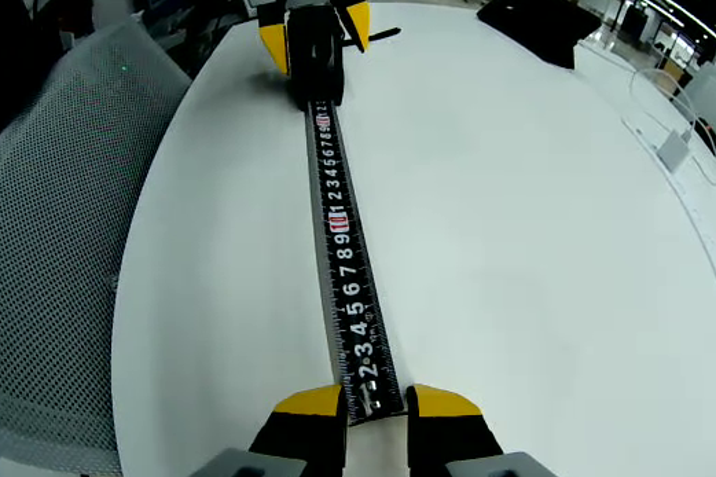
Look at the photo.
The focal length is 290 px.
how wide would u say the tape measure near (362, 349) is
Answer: 2.6 centimeters
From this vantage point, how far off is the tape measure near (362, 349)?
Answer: 12.4 centimeters
